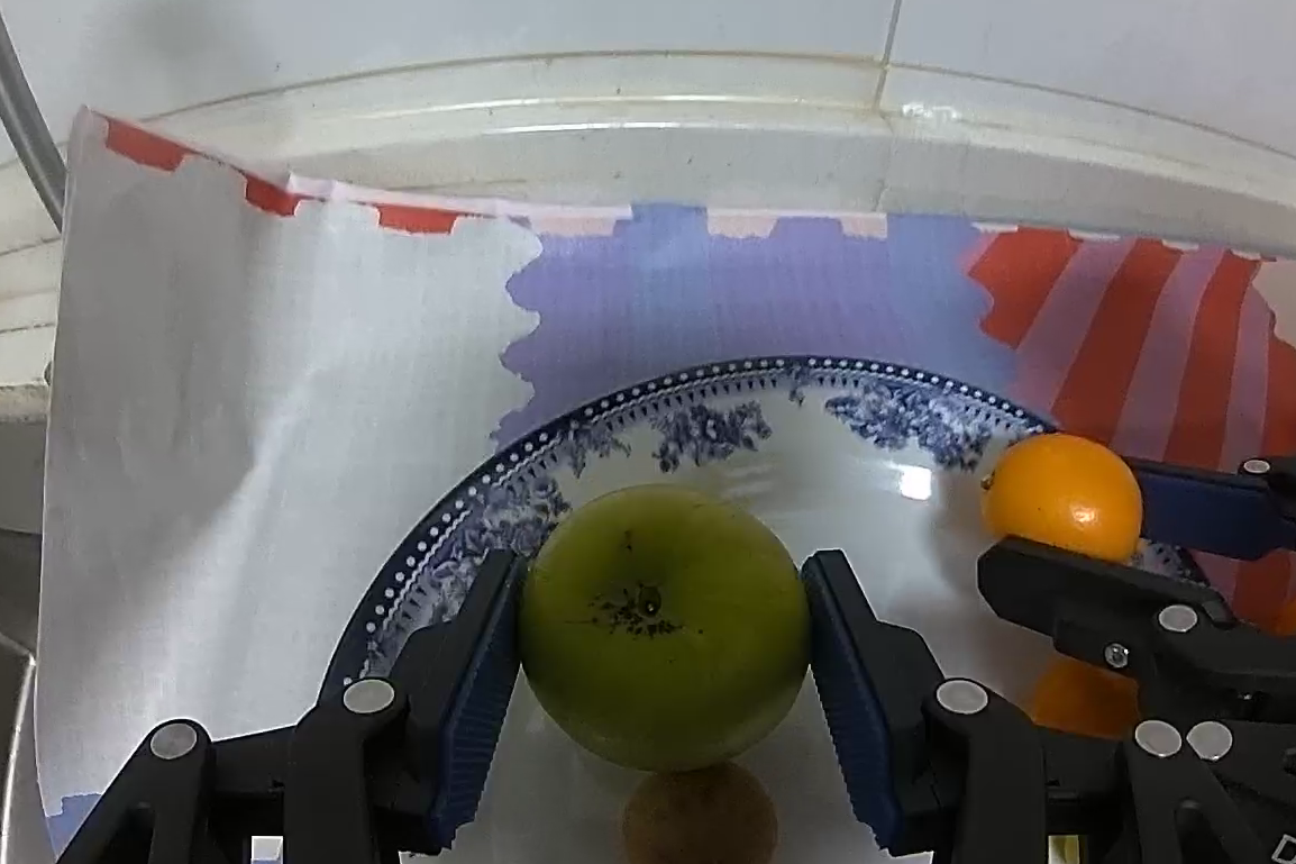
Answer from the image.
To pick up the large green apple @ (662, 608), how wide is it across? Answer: approximately 0.044 m
